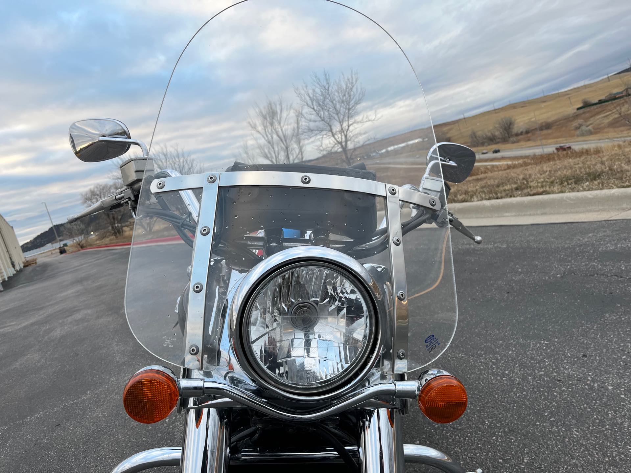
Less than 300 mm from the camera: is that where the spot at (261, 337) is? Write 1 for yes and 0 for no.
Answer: 0
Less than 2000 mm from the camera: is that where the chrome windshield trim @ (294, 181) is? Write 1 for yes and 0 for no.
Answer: 1
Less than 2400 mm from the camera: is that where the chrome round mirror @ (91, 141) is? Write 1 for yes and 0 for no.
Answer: 1
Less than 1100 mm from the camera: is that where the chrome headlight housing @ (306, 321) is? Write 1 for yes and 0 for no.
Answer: 1
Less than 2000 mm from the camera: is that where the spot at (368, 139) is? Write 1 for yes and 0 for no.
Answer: 1
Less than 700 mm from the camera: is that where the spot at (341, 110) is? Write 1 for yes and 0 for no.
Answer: 0
